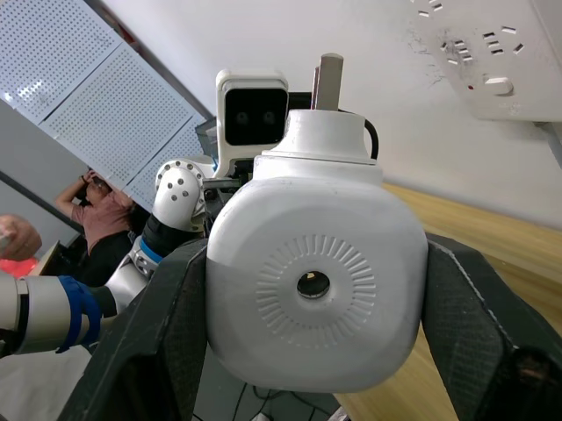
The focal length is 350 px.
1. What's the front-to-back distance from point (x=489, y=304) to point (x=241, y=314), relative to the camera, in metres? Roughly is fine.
0.02 m.
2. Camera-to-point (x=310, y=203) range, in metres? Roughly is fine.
0.08 m.
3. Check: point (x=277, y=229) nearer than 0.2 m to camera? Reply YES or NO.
YES.
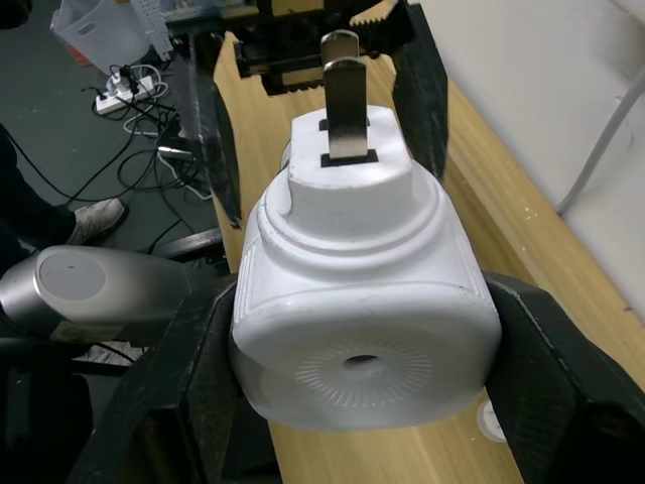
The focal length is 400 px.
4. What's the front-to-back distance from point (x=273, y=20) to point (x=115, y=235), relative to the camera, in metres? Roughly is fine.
1.07 m.
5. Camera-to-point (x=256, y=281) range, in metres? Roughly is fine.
0.07 m.
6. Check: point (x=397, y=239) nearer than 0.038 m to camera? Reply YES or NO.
NO.
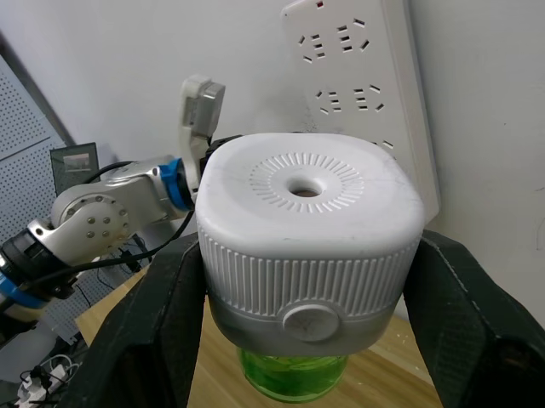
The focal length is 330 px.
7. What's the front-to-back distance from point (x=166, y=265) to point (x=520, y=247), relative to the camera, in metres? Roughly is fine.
0.17 m.
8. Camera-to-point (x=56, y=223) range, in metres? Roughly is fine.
0.27 m.
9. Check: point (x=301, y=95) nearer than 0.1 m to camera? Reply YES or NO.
NO.
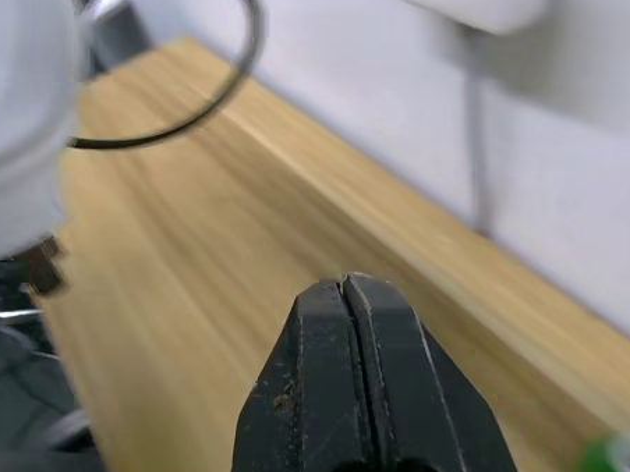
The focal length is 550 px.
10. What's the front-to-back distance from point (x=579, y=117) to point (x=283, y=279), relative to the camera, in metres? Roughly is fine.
0.12 m.
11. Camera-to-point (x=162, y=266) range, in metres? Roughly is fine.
0.42 m.
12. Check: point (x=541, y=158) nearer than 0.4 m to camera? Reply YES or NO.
YES.
